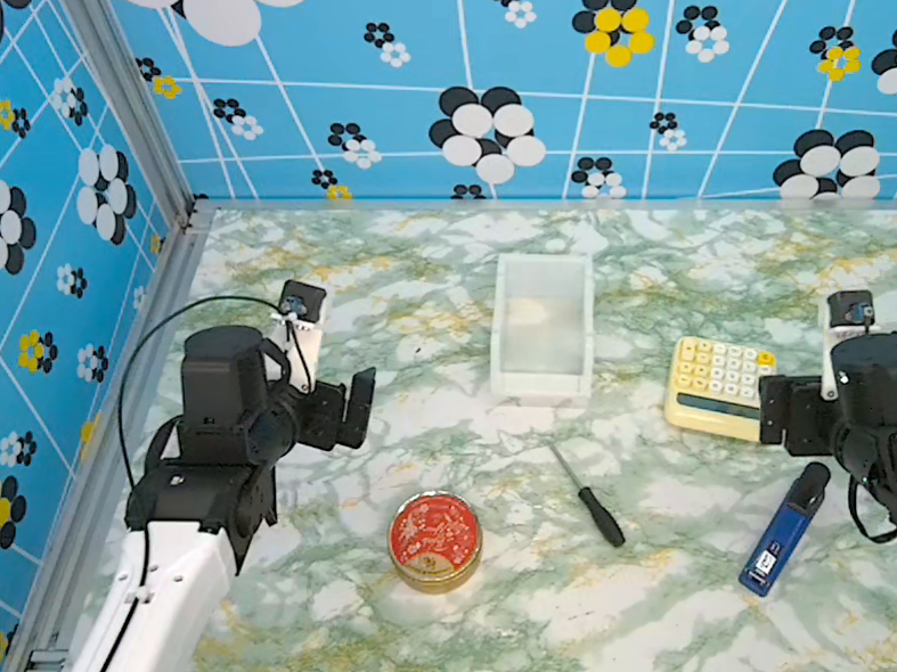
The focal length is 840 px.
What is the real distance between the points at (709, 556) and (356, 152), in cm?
71.8
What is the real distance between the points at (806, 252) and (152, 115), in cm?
91.5
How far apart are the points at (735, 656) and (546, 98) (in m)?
0.713
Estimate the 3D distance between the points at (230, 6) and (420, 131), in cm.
29.0
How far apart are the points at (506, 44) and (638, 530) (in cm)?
61.0
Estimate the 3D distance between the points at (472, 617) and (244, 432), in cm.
37.4
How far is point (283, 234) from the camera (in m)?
1.194
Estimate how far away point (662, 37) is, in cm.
106.3
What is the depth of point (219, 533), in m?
0.547
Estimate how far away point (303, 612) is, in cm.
86.5
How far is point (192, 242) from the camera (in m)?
1.212
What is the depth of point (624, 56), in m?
1.093
